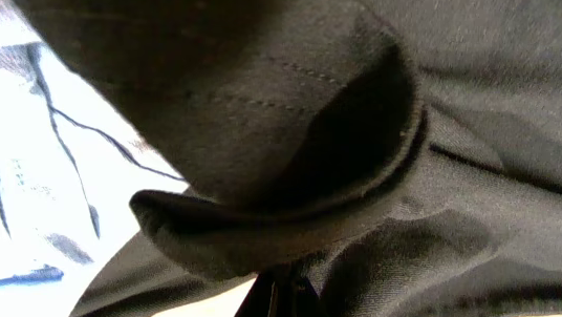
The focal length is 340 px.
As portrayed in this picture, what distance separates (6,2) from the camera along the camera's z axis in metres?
0.061

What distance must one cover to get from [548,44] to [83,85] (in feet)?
0.405

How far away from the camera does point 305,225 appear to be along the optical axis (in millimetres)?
98

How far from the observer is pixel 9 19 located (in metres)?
0.062

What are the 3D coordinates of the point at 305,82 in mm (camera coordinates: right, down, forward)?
(7, -20, 90)

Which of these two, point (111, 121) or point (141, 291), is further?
point (141, 291)

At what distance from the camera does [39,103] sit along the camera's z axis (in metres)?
0.076

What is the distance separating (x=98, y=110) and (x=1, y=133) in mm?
22

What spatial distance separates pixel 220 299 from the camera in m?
0.187

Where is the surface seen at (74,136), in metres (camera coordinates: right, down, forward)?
(-0.053, -0.006, 0.088)

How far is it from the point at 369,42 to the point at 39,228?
0.369ft

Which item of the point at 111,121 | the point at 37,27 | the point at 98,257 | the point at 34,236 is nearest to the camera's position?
the point at 37,27

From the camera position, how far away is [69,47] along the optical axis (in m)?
0.068

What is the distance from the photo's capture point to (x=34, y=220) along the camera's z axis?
0.335ft

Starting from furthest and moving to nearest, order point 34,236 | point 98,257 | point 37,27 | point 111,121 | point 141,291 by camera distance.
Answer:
point 141,291 > point 98,257 > point 34,236 > point 111,121 > point 37,27

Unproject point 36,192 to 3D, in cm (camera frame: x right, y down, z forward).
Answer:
(-7.0, 1.0, 9.6)

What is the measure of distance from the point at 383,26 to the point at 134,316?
165 millimetres

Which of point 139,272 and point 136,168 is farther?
point 139,272

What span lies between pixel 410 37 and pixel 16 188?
115 mm

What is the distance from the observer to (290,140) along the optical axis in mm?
96

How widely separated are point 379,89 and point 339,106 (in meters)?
0.012

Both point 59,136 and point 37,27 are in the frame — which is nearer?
point 37,27

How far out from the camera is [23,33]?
65 millimetres
